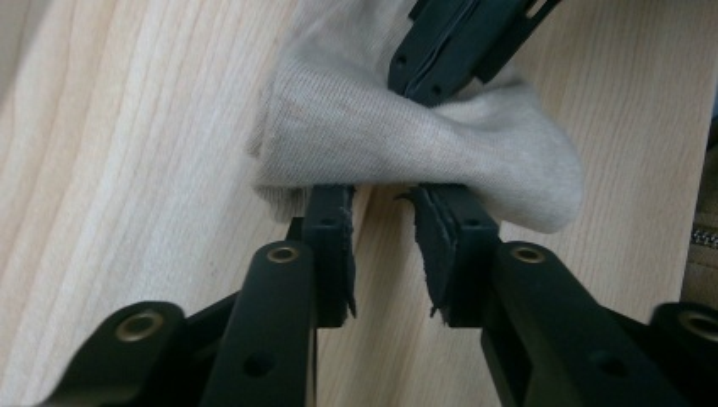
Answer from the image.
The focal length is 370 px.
Estimate the distance from the camera to the point at (693, 183). (in cm) Answer in a sentence.
The estimated depth of the point at (693, 183) from the camera is 13.0 cm.
I need to know which is nearer the camera, the point at (630, 206) or the point at (420, 99). Answer in a sentence.
Of the point at (630, 206) and the point at (420, 99), the camera is closer to the point at (420, 99).
Which is more close to camera, the point at (519, 343) or the point at (46, 285)? Answer in a sentence.
When the point at (519, 343) and the point at (46, 285) are compared by distance to the camera, the closer is the point at (519, 343).
Let me know the depth of the point at (573, 183). (in cm) Answer in a sentence.
The depth of the point at (573, 183) is 8.5 cm.
The point at (640, 336) — depth in cm? Answer in a sentence.
The camera is separated from the point at (640, 336) by 6.3 cm.
Distance from the point at (420, 99) to the point at (46, 285) in cm? Answer in a sentence.
The Euclidean distance from the point at (46, 285) to the point at (420, 99) measures 13.0 cm.
